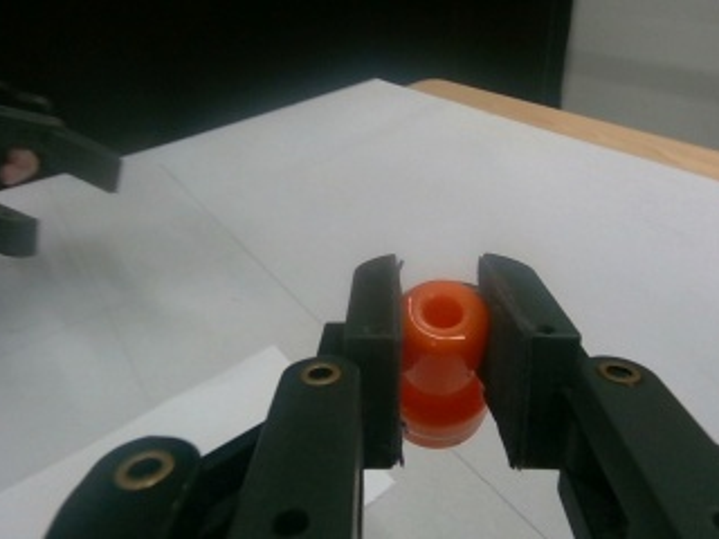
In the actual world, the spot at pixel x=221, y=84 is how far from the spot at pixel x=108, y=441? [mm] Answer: It comes to 570 millimetres.
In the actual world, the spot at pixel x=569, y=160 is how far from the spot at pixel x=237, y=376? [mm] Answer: It comes to 311 millimetres.
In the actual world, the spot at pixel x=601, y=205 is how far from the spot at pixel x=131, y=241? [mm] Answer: It comes to 342 millimetres.
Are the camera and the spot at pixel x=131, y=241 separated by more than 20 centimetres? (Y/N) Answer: Y.
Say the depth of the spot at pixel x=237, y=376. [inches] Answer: It's roughly 9.9 inches from the lens.
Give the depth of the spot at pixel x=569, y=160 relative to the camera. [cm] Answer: Approximately 39.3 centimetres.
